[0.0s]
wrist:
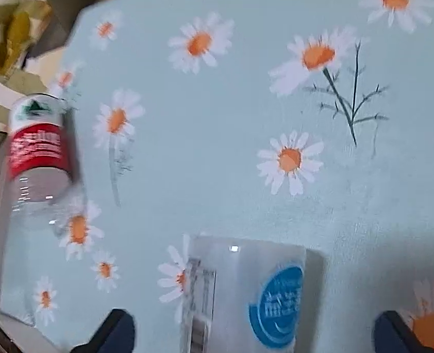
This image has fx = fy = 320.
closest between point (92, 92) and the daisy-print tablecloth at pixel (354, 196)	The daisy-print tablecloth at pixel (354, 196).
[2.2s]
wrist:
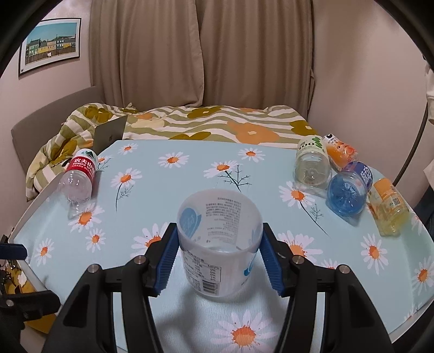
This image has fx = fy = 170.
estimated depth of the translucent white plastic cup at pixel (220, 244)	15.8 cm.
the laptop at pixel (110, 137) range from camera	73.0 cm.
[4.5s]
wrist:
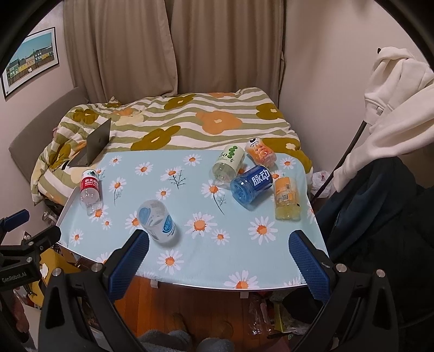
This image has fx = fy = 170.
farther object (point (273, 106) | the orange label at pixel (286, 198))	Point (273, 106).
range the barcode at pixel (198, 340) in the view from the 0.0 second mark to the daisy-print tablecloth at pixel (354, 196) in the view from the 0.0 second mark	11.5 cm.
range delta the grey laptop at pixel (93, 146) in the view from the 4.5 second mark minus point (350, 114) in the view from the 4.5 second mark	24.0 cm.
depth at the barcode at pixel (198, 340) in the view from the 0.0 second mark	13.3 cm.
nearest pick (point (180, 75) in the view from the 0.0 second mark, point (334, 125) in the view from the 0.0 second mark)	Point (334, 125) in the view from the 0.0 second mark.
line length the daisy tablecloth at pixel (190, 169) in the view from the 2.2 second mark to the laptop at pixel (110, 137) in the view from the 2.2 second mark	72.3 cm.
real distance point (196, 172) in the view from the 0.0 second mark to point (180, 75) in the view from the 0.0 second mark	8.5 cm.
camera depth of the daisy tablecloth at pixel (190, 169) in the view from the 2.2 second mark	28.8 cm.
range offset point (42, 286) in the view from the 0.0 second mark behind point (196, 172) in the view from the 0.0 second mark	7.5 cm.
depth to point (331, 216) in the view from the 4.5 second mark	31.9 cm.
